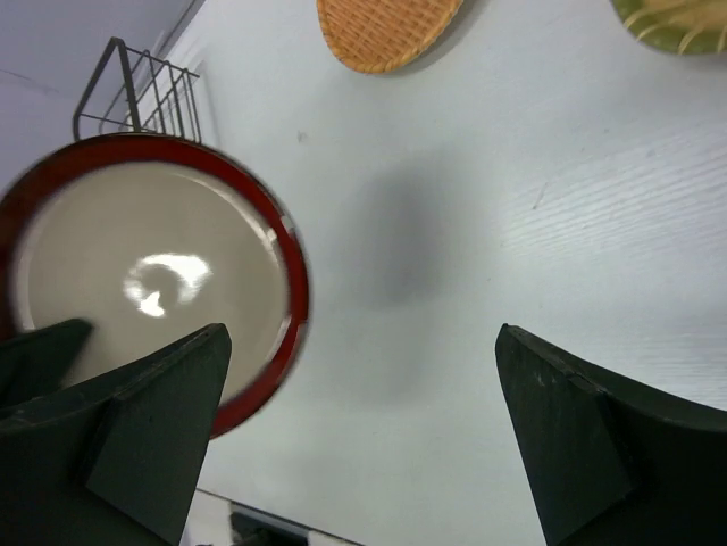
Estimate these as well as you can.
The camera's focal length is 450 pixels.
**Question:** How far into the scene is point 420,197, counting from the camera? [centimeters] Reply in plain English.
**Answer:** Point 420,197 has a depth from the camera of 37.3 centimetres.

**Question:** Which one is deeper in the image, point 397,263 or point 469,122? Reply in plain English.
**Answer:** Of point 469,122 and point 397,263, the camera is farther from point 397,263.

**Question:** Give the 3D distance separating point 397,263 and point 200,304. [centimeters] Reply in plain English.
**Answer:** distance from point 397,263 to point 200,304 is roughly 17.6 centimetres

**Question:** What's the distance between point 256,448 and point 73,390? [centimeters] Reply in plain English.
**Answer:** The 3D distance between point 256,448 and point 73,390 comes to 57.4 centimetres.

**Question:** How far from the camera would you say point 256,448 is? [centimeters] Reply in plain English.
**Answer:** In camera coordinates, point 256,448 has a depth of 61.4 centimetres.

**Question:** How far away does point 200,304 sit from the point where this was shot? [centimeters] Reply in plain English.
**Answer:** From where the picture was taken, point 200,304 is about 29.2 centimetres away.

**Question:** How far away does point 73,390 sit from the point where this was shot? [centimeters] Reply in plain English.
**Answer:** Relative to the camera, point 73,390 sits at a depth of 9.0 centimetres.

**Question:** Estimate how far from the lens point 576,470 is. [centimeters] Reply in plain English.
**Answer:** From the lens, point 576,470 is about 9.2 centimetres away.

